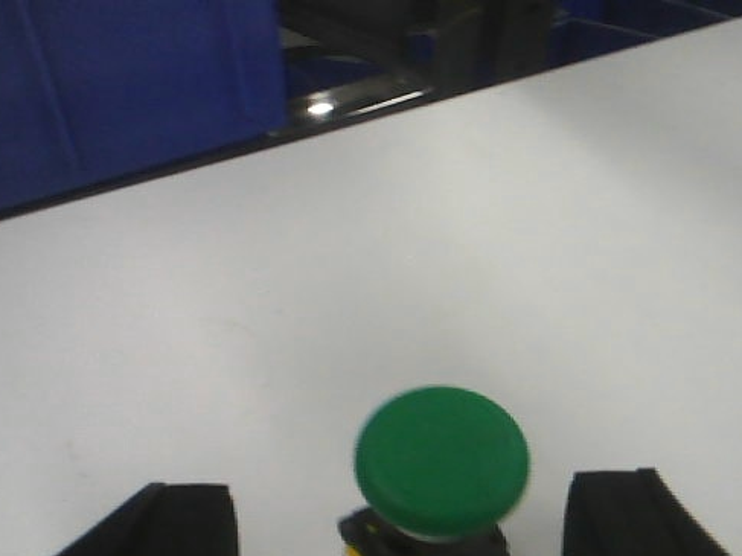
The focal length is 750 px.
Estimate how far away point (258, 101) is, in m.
0.454
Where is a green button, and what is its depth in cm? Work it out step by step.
Pixel: (441, 456)
Endpoints: (355, 462), (527, 462)
Apparent size = 527 − 355 = 172 px
Physical size ≈ 3.9 cm
Depth = focal length × physical size ÷ apparent size = 750 × 3.9 ÷ 172 = 17.0 cm
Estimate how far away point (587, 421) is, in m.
0.264
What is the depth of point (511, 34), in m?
0.593
